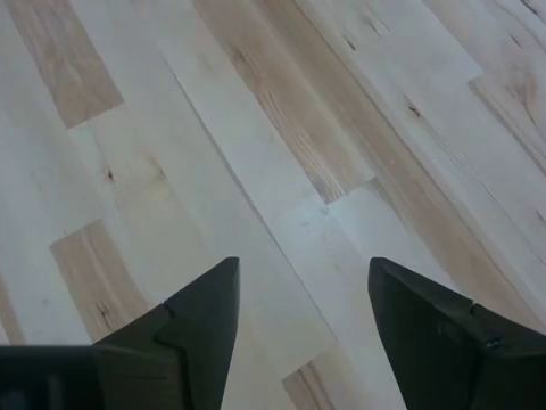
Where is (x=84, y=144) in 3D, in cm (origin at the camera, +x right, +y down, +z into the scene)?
(-13.8, -4.4, 26.7)

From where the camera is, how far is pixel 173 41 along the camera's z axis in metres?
0.296

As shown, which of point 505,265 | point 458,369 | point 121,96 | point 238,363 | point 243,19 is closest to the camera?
point 458,369

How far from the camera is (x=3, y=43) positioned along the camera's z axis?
0.289 metres

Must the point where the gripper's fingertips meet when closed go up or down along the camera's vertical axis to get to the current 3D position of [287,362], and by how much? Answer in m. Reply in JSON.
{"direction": "down", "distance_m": 0.080}

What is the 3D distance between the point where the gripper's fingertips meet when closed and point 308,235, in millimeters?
146

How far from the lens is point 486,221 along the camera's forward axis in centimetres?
26.3

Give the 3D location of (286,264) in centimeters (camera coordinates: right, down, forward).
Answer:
(0.9, 4.0, 24.8)

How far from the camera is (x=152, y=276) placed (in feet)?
0.795

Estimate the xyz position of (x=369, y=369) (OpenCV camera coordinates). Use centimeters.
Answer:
(6.1, 10.4, 23.1)

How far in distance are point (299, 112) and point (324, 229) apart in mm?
93

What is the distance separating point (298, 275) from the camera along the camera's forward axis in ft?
0.808

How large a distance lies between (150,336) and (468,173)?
0.272 metres

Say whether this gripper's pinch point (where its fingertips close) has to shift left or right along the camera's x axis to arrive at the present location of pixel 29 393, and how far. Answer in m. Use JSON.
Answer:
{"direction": "left", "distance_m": 0.034}

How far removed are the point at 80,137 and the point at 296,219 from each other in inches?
6.66

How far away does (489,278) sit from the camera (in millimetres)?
251

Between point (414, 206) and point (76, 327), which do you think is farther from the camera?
point (414, 206)

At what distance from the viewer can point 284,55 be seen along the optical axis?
11.69 inches

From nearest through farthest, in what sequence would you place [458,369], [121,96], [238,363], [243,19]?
[458,369], [238,363], [121,96], [243,19]

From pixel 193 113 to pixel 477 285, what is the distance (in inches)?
9.27

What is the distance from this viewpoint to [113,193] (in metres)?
0.258

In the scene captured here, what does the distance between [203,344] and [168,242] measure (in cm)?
19.1

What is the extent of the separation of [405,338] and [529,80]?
0.311 m

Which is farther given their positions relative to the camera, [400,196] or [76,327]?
[400,196]

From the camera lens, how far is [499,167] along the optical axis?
0.275 metres

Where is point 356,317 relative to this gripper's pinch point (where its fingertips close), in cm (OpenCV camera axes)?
(4.5, 5.4, 13.1)
